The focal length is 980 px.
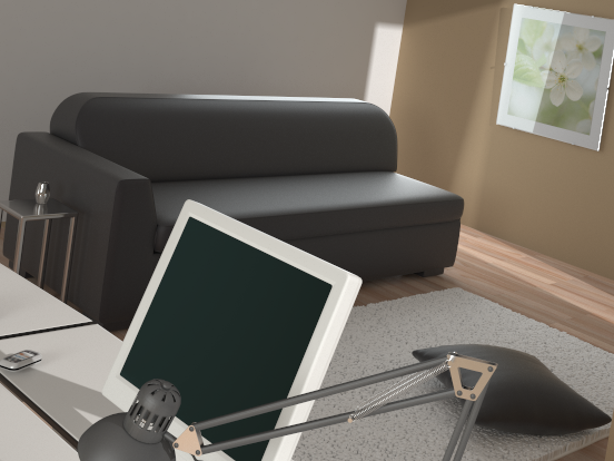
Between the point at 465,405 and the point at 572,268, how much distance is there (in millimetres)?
5027

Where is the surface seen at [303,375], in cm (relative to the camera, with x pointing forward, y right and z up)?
(161, 0, -22)

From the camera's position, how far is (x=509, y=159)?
6.45 metres

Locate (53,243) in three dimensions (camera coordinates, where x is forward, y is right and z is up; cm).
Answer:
(442, -108, -4)

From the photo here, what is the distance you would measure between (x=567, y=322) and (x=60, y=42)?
3.09 m

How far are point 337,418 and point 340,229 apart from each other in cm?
356

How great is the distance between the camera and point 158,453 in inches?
55.5

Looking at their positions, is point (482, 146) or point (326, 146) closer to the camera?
point (326, 146)

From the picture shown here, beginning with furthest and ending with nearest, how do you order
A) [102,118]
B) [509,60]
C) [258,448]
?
1. [509,60]
2. [102,118]
3. [258,448]

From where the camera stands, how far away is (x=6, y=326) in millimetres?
2371

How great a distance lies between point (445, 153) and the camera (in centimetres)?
687

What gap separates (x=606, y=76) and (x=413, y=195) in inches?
61.1

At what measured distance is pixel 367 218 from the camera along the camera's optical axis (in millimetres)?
4974

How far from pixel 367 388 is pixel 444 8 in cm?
362

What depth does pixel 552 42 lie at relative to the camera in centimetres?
607

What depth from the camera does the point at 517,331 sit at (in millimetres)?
4758

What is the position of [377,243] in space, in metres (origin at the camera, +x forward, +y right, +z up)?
(5.12, 0.36, -0.06)

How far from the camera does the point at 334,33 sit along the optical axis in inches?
263

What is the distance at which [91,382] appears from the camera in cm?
215

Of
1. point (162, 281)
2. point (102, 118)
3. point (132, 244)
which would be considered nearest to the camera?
point (162, 281)

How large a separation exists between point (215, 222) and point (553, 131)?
15.3ft

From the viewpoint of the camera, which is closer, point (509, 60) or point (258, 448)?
point (258, 448)

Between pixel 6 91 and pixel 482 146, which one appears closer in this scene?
pixel 6 91
